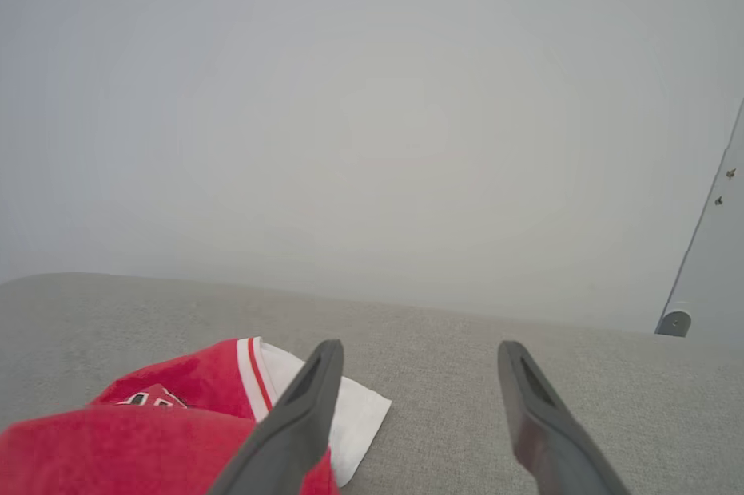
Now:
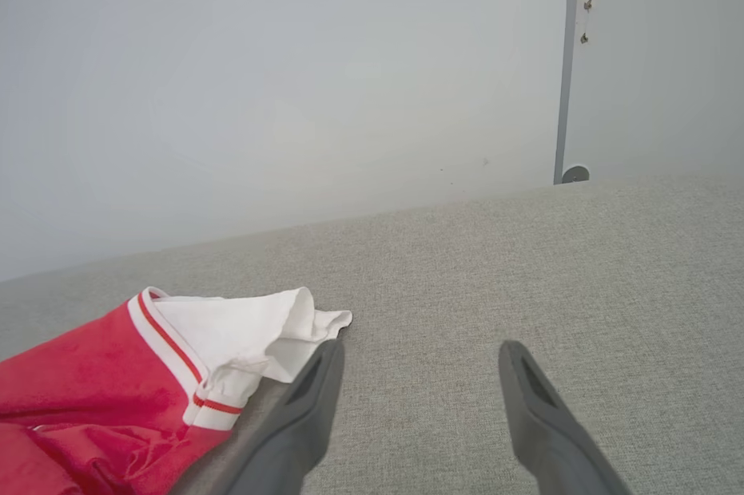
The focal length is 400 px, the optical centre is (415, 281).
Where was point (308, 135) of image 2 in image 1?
[434, 223]
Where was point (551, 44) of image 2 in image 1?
[688, 202]
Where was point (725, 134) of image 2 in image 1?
out of view
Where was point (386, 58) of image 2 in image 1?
[528, 178]
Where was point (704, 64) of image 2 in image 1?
out of view
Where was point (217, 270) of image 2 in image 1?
[338, 335]
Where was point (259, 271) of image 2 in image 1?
[378, 350]
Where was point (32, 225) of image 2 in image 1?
[165, 230]
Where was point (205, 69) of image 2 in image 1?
[367, 147]
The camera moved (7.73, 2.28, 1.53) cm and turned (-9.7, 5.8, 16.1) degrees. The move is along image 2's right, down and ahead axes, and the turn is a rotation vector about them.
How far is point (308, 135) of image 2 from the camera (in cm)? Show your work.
Same point in image 1: (434, 223)
Lens distortion: small
With the camera's turn undone = (434, 223) rotated by (9.7, -5.8, -16.1) degrees = (367, 155)
Disparity in x = 367 - 308 = 59 px
Pixels from centre = 367 - 415 = -48 px
Depth = (focal length × move right - pixels from centre × move ahead) / disparity = (400 × 7.73 - (-48) × 1.53) / 59 = (3092 - (-73.44)) / 59 = 3165.44 / 59 = 53.7 cm
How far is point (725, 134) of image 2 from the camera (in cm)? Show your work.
Same point in image 1: out of view, so can't triangulate
Depth ≈ 61.8 cm
